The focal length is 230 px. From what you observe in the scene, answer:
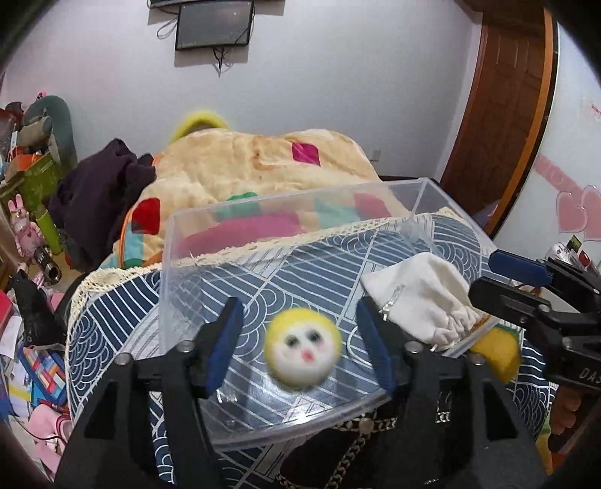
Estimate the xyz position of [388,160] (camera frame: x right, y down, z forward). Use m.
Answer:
(0.732, -0.694, 1.755)

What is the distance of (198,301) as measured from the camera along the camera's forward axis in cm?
17.6

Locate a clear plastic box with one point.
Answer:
(263, 211)

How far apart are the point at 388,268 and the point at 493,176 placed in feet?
6.578

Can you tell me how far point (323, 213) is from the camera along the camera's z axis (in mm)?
210

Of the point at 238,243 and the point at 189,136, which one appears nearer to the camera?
the point at 238,243

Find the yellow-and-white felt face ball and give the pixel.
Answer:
(302,353)

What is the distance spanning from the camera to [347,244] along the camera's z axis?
24.6 cm

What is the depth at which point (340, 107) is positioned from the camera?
52.28 inches

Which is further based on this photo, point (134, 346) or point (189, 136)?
point (189, 136)

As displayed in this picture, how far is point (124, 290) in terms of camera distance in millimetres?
186

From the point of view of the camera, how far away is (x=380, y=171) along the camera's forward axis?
5.956 feet

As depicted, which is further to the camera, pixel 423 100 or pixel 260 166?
pixel 423 100

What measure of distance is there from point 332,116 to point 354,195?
1.418 meters

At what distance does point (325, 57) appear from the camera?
106.0cm

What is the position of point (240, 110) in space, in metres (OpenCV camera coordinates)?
(-0.355, -0.783, 1.165)

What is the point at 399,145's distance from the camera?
167.2 centimetres

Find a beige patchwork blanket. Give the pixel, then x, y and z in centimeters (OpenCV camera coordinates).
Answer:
(255, 166), at (-11.5, -19.7, 56.0)

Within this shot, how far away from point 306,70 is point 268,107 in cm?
33.3

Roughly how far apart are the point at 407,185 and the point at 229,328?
209mm
